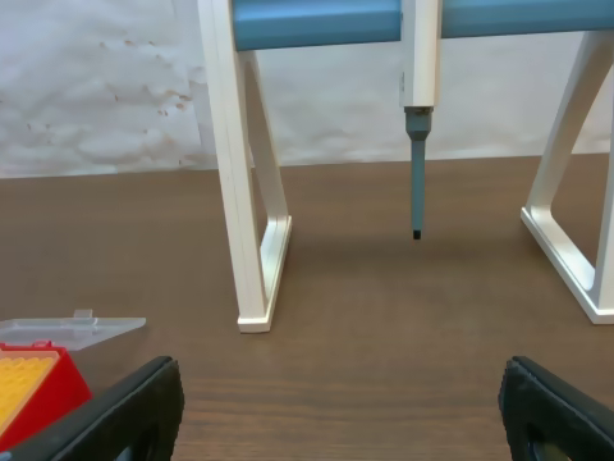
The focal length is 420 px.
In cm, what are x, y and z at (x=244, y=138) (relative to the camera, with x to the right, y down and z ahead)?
(-4.3, -6.5, 30.3)

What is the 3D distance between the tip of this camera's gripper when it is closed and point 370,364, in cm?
22.5

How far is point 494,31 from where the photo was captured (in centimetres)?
26.7

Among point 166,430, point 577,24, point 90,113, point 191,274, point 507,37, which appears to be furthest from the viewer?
point 90,113

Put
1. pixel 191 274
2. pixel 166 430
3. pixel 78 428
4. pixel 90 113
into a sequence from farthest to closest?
pixel 90 113 → pixel 191 274 → pixel 166 430 → pixel 78 428

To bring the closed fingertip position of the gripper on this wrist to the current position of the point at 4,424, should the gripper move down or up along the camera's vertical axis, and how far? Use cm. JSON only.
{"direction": "down", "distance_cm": 7.0}

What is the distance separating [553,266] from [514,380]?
0.349 meters

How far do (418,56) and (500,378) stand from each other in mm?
224

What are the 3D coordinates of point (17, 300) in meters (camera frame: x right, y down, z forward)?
(-0.278, 0.067, 0.424)

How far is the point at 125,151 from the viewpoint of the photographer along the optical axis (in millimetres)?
660

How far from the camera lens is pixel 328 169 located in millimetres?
616

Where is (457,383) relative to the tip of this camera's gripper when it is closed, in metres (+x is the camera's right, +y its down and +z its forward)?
(0.098, 0.076, 0.187)

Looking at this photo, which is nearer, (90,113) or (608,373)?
(608,373)

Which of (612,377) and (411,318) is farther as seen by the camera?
(411,318)

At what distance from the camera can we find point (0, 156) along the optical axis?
27.05 inches

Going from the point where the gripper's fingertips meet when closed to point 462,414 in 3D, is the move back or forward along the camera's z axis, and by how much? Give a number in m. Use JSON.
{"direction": "forward", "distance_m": 0.167}

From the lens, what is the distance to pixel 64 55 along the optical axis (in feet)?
1.974

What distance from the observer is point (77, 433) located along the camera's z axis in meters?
0.070

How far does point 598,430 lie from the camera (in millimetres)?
60

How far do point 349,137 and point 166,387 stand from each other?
554mm

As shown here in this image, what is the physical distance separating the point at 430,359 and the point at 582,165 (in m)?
0.421

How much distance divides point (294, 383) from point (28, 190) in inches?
21.94

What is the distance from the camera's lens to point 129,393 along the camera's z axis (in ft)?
0.270

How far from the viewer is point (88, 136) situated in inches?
25.77

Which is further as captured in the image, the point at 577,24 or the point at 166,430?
the point at 577,24

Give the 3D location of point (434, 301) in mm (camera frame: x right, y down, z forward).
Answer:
(112, 62, 359)

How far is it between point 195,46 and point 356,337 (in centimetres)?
45.2
